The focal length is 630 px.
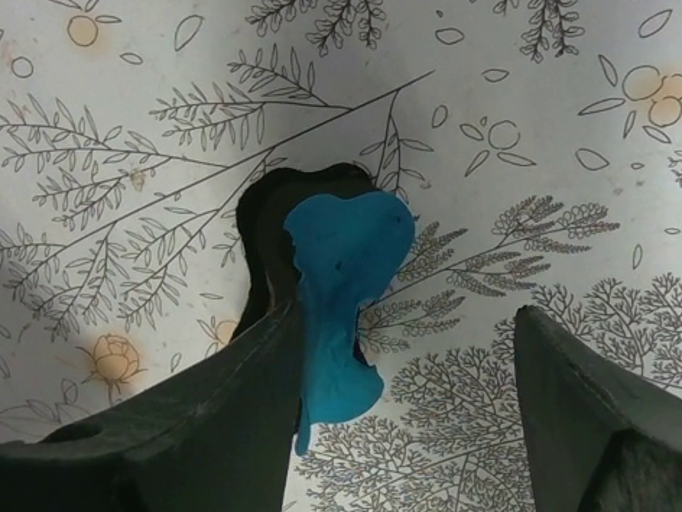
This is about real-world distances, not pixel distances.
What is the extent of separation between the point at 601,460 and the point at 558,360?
0.028 metres

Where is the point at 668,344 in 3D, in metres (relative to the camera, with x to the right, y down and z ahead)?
(0.097, 0.026, 0.176)

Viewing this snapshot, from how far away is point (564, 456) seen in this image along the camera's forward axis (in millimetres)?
94

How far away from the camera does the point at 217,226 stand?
0.626 ft

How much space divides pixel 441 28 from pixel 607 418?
0.359 ft

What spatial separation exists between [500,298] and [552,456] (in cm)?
8.3

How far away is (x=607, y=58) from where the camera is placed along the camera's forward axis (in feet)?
0.485

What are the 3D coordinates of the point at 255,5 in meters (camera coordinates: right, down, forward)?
(-0.022, -0.064, 0.161)

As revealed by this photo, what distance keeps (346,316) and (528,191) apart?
6.0cm

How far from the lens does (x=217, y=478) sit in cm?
8.5

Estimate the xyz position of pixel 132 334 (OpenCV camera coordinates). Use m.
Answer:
(-0.068, 0.026, 0.215)

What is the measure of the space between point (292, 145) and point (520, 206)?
0.065 m

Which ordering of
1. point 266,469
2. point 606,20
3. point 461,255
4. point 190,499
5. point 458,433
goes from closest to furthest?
point 190,499, point 266,469, point 606,20, point 461,255, point 458,433

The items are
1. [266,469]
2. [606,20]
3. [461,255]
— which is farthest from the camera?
[461,255]

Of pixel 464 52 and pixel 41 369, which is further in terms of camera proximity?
pixel 41 369

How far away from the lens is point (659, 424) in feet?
0.241

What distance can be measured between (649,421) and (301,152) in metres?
0.123

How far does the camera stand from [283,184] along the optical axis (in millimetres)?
177

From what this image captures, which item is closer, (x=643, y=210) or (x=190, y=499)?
(x=190, y=499)

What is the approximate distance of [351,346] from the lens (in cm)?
17.4

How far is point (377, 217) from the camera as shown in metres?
0.168

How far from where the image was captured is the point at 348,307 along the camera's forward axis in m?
0.168

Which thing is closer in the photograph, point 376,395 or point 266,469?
point 266,469
